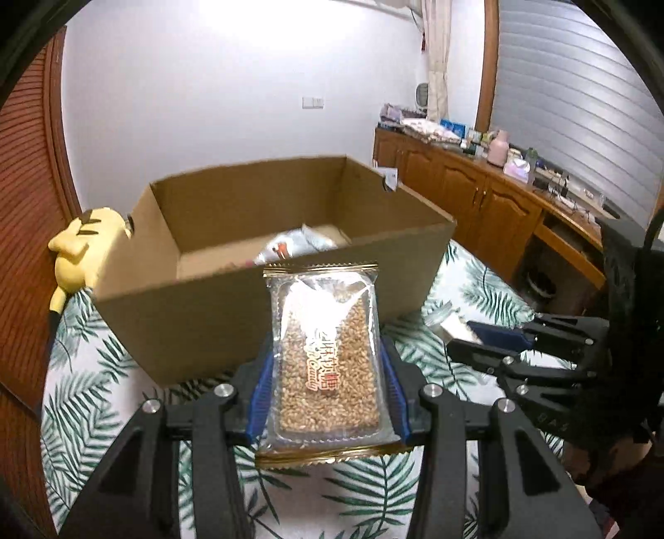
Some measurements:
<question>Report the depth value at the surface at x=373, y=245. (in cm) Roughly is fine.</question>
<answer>18 cm.</answer>
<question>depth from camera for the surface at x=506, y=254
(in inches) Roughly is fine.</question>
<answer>47 in.</answer>
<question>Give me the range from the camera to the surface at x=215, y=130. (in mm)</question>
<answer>1478 mm.</answer>
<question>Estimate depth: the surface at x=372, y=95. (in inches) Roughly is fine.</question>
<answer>69 in.</answer>
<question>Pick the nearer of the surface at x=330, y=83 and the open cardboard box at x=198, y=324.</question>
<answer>The open cardboard box at x=198, y=324.</answer>
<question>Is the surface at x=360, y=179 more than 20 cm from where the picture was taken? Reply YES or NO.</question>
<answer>YES.</answer>
